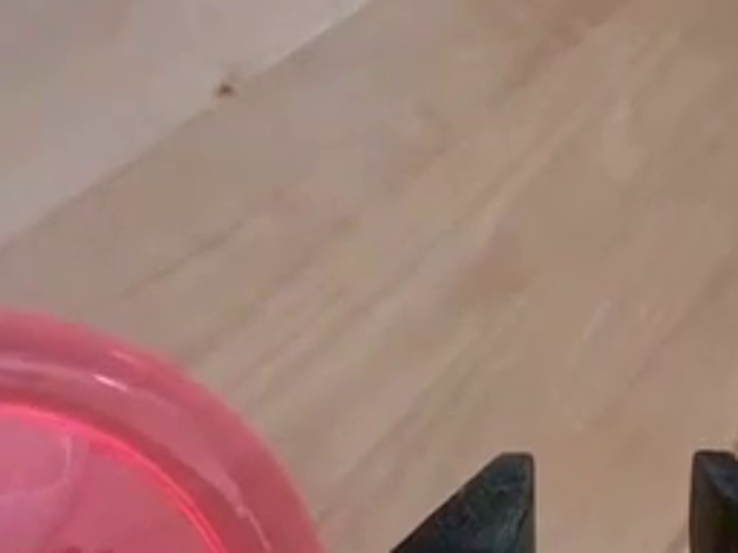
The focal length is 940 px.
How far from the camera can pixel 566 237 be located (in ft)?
0.948

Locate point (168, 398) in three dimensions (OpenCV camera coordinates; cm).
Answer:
(-4.5, 2.8, 22.4)

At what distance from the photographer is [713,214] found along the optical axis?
0.322 m

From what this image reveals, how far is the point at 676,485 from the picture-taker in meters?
0.284

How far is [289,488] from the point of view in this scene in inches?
9.07

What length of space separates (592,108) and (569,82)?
0.038 feet

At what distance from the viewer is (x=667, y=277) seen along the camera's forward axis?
0.998 ft

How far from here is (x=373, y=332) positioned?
25.1 centimetres

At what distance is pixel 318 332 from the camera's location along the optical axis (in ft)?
0.804

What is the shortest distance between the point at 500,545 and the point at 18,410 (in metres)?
0.157

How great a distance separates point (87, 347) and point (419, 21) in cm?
13.6

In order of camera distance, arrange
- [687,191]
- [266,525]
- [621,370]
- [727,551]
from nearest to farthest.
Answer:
1. [727,551]
2. [266,525]
3. [621,370]
4. [687,191]

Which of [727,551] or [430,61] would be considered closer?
[727,551]

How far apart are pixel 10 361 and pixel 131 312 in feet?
0.091

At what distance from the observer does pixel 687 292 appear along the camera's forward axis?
30.7cm

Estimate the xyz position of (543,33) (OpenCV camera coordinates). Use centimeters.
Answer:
(5.8, -7.9, 30.6)

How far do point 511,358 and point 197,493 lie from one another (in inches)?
3.83

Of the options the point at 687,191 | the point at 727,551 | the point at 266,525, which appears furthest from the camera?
the point at 687,191

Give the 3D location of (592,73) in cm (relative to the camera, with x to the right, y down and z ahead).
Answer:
(7.6, -6.9, 31.2)

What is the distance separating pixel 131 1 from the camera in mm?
246

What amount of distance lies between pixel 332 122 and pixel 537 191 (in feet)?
0.223

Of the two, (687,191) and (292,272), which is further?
(687,191)
